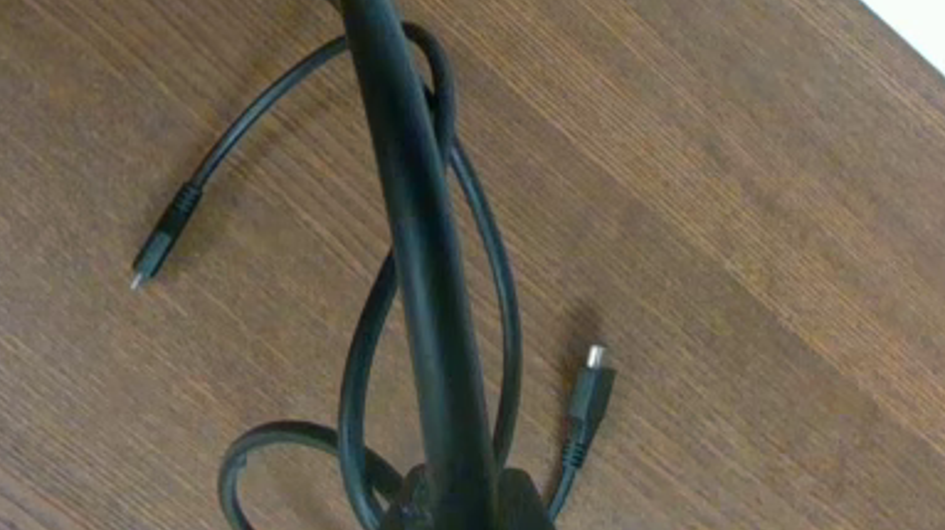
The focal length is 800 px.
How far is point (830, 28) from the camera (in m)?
0.380
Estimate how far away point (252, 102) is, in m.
0.333
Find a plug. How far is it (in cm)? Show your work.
Location: (173, 223)
Endpoints: (133, 286), (194, 184)
Size in pixels = √((194 - 133)² + (286 - 184)²) = 119 px
True size ≈ 4.7 cm
Depth = focal length · true size / size in pixels = 800 · 4.7 / 119 = 31.6 cm
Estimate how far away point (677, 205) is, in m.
0.358
